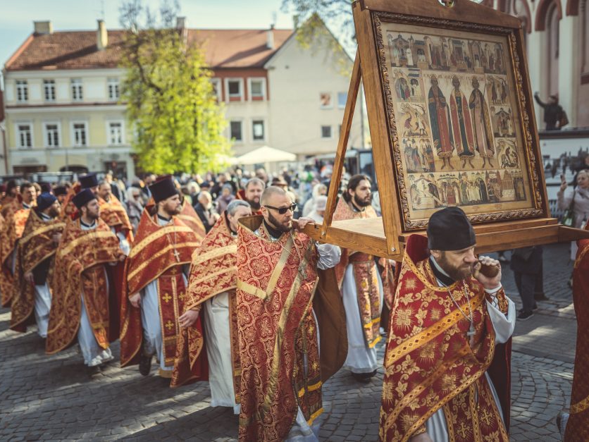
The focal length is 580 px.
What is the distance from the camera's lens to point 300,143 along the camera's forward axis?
46.3 meters

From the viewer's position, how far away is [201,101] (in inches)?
1231

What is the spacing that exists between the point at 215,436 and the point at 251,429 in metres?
0.78

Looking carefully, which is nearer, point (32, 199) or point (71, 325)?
point (71, 325)

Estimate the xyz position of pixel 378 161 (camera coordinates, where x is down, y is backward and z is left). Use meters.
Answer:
(-0.35, -3.45, -0.50)

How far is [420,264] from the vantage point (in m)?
3.16

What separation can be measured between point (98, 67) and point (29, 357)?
41645 millimetres

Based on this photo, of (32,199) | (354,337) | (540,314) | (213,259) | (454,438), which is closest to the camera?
(454,438)

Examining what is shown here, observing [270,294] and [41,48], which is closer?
[270,294]

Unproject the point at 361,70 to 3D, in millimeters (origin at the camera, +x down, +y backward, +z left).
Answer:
(-923, -3594, -409)

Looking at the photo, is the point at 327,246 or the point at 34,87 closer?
the point at 327,246

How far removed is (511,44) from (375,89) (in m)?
1.19

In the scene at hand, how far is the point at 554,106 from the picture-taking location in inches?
653

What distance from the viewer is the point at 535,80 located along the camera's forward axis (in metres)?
21.1

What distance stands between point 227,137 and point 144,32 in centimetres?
1340

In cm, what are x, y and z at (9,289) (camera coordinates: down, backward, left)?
(124, -1055, 516)

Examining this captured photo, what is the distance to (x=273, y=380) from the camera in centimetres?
446

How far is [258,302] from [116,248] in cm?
356

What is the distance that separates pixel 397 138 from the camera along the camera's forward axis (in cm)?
347

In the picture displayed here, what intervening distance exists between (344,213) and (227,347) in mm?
2408

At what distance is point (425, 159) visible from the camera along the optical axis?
358 centimetres

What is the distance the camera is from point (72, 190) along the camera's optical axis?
344 inches

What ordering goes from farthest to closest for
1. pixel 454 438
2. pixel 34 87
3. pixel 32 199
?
pixel 34 87 → pixel 32 199 → pixel 454 438
